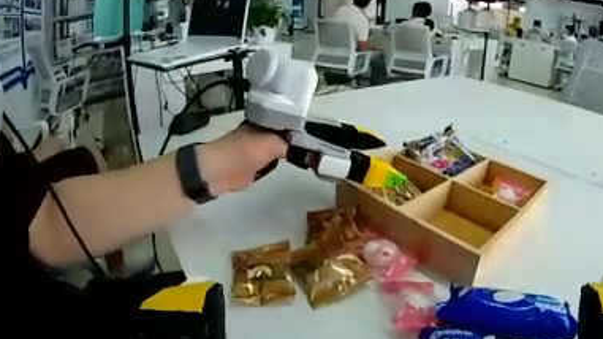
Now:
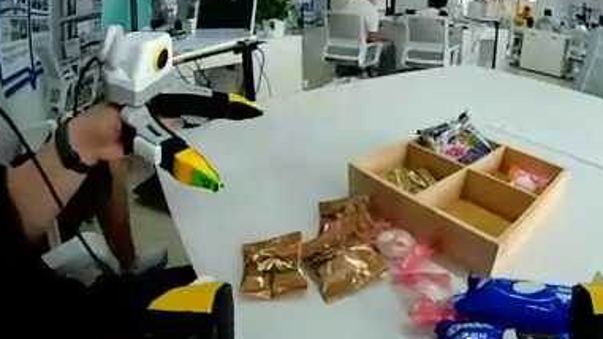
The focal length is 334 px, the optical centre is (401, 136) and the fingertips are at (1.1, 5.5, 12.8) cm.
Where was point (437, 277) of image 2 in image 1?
[421, 285]
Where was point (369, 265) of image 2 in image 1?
[355, 273]
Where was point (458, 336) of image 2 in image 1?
out of view
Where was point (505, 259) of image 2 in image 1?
[486, 269]
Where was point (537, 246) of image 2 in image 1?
[518, 256]
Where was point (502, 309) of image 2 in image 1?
[482, 317]
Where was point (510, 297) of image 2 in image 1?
[490, 305]
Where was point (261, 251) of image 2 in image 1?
[251, 258]
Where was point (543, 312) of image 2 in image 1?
[522, 320]
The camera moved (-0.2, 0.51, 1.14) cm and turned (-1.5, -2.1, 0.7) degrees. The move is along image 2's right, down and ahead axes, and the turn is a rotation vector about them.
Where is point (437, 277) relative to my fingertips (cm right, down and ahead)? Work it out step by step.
In image 1: (421, 285)
Lens distortion: small
Without the rotation = (421, 285) rotated by (1.5, 2.1, -0.7) degrees = (435, 275)
Parallax in x = 435 − 437 = -2 px, too small to triangulate
Estimated depth ≈ 27.9 cm
Right of the camera ≈ 3.2 cm
Down from the camera ≈ 12.6 cm
From the fingertips = (right, down, depth) − fingertips = (3.2, 12.6, 27.9) − (1.1, 5.5, 12.8) = (2.1, 7.1, 15.1) cm
Between the fingers? no
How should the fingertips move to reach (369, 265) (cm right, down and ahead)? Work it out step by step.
In image 1: (355, 273)
Lens distortion: small
Without the rotation = (355, 273) rotated by (1.5, 2.1, -0.7) degrees = (369, 263)
Parallax in y = 263 − 265 = -2 px, too small to triangulate
Estimated depth ≈ 28.1 cm
Right of the camera ≈ -2.9 cm
Down from the camera ≈ 11.5 cm
From the fingertips = (right, down, depth) − fingertips = (-2.9, 11.5, 28.1) − (1.1, 5.5, 12.8) = (-4.0, 6.0, 15.3) cm
Between the fingers? no
